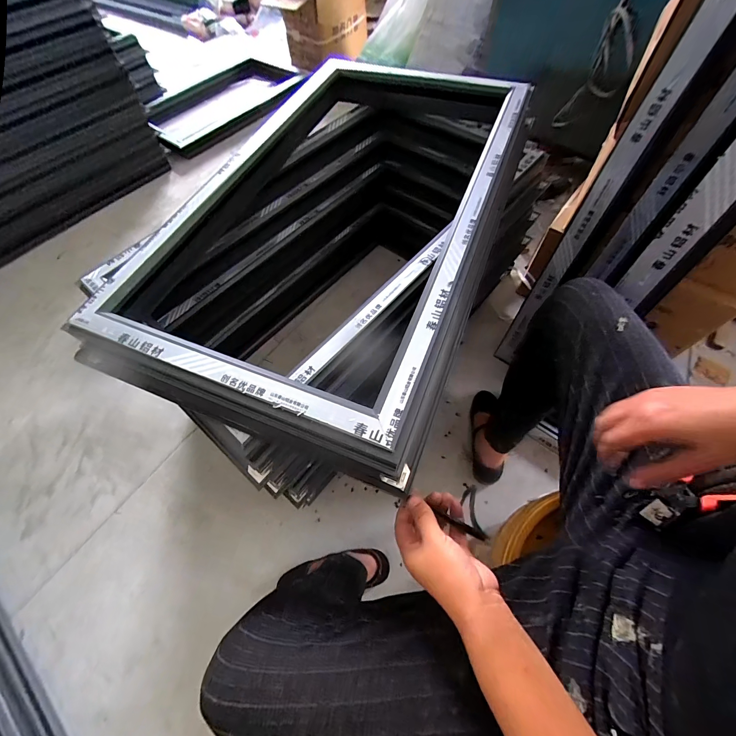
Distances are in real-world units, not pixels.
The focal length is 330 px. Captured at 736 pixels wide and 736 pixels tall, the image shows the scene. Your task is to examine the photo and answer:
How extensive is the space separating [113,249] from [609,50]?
1.967 m

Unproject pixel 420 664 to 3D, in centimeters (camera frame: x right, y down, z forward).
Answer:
(5.0, 28.3, 31.4)

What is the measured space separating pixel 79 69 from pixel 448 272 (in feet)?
5.579

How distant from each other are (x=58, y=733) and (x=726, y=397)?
47.47 inches

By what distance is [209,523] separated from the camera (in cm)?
84.1

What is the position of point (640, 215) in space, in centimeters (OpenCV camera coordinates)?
(56.2, -31.6, 68.0)

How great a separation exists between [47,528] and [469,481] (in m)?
1.087

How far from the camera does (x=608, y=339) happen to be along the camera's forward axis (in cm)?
47.1

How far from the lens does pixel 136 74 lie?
1675mm

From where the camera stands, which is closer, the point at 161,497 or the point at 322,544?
the point at 322,544

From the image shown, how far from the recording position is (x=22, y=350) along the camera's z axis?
1053 millimetres

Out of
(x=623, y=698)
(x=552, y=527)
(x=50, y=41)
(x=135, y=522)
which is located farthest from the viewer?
(x=50, y=41)

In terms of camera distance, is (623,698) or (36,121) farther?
(36,121)

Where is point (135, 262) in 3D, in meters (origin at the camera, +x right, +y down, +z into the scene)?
(-0.358, -0.163, 0.508)

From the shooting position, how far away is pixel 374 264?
1.206m

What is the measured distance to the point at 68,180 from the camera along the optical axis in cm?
135.4

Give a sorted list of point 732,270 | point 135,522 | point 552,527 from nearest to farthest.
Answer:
point 552,527 → point 732,270 → point 135,522

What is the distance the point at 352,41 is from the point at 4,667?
2854 millimetres

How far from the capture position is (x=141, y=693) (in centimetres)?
71.6

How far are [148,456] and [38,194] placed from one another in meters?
1.239

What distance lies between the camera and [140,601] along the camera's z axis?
0.787 meters

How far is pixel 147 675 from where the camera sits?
728 millimetres
